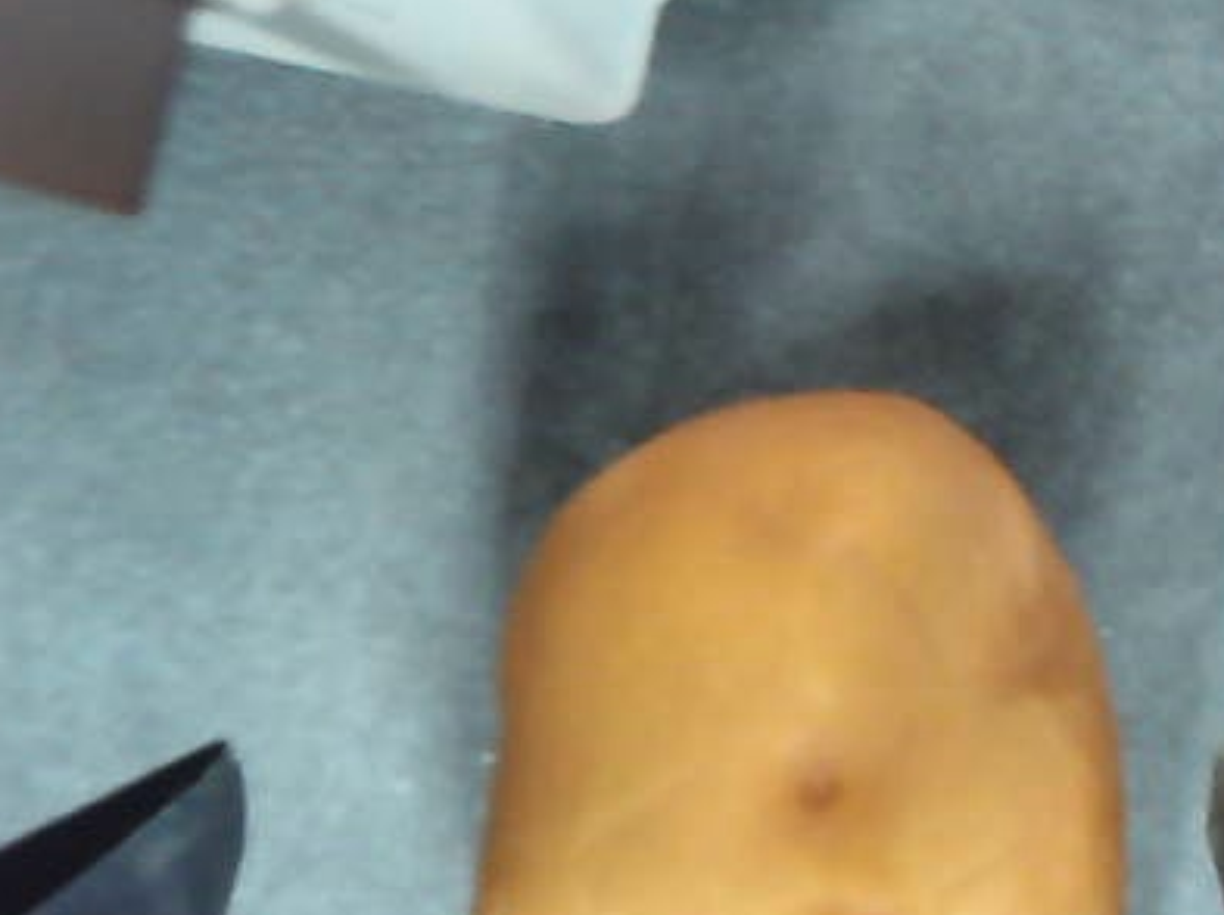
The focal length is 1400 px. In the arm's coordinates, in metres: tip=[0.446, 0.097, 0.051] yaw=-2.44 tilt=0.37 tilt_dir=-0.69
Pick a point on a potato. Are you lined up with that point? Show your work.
Potato: pixel (798, 829)
Going straight down, the gripper lands at: (743, 779)
Offset right in the image ≈ 0.006 m
Offset up in the image ≈ 0.003 m
Image right, in the arm's axes = (cos(yaw), sin(yaw)) = (cos(-2.44), sin(-2.44)) = (-0.764, -0.645)
Image up, in the arm's axes = (-sin(yaw), cos(yaw)) = (0.645, -0.764)
Move = offset right × image right + offset up × image up = 0.006 × (-0.764, -0.645) + 0.003 × (0.645, -0.764) = (-0.003, -0.006) m
Target = tip + move = (0.446, 0.097) + (-0.003, -0.006) = (0.443, 0.091) m
Length of the move = √((-0.003)² + (-0.006)²) = 0.007 m
Lined up (within 0.02 m)? 0.007 < 0.02, so yes
